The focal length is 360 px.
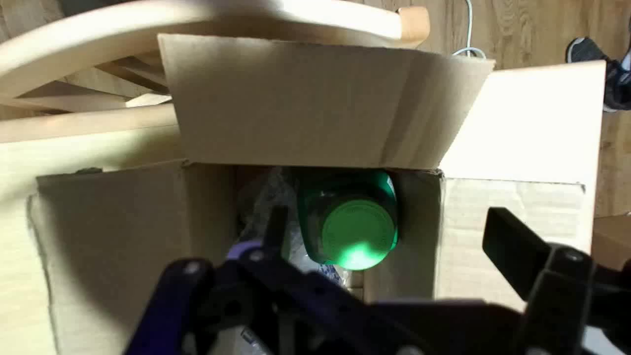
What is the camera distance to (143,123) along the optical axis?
17.63 inches

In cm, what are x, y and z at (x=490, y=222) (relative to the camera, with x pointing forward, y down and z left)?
(15.5, 1.9, -7.4)

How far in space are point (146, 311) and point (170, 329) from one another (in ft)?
0.035

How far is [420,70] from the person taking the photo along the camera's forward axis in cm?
19.1

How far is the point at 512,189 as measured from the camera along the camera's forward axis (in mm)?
227

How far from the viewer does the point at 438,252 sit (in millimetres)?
245

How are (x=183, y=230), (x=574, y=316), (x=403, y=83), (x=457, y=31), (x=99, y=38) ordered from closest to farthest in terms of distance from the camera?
1. (x=574, y=316)
2. (x=403, y=83)
3. (x=183, y=230)
4. (x=99, y=38)
5. (x=457, y=31)

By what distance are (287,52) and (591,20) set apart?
155.6cm

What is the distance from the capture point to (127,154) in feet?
1.482

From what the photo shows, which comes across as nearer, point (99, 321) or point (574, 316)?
point (574, 316)

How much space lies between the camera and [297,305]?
0.088 m

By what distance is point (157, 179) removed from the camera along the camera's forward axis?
227 mm

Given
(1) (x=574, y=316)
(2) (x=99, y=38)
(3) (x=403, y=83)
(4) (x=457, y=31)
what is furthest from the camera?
(4) (x=457, y=31)

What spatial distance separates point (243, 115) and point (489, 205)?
0.535 ft

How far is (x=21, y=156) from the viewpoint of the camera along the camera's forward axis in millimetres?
444

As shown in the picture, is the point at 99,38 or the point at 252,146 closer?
the point at 252,146

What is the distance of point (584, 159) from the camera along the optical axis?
49.9 cm

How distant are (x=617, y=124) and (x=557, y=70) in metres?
1.224

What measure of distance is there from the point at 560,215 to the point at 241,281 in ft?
0.678

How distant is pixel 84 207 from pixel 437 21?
1265mm

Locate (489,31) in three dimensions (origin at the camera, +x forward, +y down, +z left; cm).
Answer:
(124.9, -50.8, -59.1)

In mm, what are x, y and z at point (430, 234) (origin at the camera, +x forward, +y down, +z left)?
(253, 40, -79)
